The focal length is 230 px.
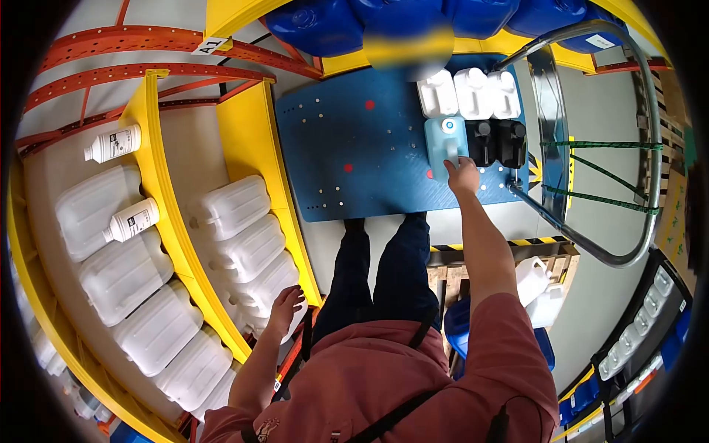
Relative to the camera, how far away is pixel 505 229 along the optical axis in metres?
1.10

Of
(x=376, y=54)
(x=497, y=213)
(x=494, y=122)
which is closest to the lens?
(x=494, y=122)

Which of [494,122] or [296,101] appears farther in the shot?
[296,101]

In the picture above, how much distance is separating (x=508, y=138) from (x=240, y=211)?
1.12m

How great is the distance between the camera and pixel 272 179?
116.4cm

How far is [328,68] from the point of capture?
0.86 meters

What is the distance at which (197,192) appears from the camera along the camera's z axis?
949mm

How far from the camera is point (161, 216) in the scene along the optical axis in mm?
521

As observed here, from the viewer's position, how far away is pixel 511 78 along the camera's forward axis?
1.544 feet

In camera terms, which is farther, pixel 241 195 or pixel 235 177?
pixel 235 177

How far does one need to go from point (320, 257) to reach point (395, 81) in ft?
3.57

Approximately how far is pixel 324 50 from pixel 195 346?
1.34 metres

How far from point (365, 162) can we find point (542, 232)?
108.0 cm

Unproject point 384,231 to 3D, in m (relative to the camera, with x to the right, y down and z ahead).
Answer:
(0.141, 0.076, 1.202)

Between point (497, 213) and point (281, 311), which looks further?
point (497, 213)

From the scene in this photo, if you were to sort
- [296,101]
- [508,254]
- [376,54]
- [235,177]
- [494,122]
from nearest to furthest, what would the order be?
[508,254], [494,122], [376,54], [296,101], [235,177]

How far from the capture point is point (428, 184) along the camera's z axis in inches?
34.84

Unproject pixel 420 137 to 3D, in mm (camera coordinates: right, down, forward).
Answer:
(244, -313, 827)

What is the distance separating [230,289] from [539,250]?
1.74 metres

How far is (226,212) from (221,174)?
0.32m

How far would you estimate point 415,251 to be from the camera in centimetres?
70.4

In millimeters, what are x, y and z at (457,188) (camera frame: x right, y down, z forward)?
(232, -66, 490)

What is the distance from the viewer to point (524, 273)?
2.781 ft
